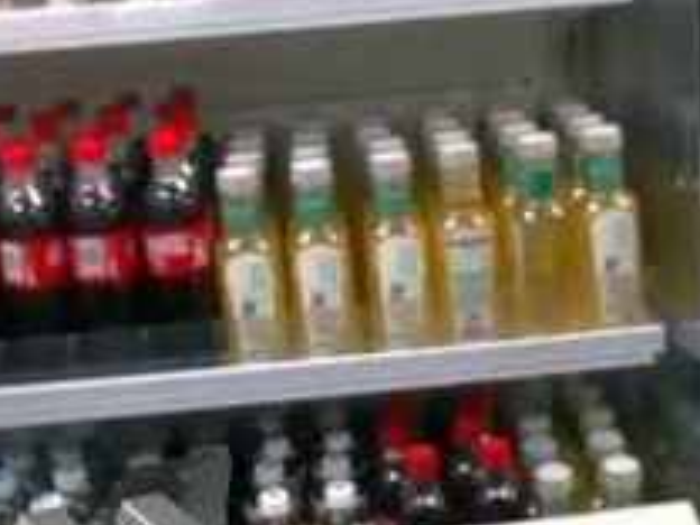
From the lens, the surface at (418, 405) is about 1.223 meters away.
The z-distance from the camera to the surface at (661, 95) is 1.039 meters.
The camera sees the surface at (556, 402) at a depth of 1.302 meters.
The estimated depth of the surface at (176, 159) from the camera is 1.063 meters.
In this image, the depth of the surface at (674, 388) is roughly 1.075 meters.
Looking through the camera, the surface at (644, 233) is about 1.107 meters away.
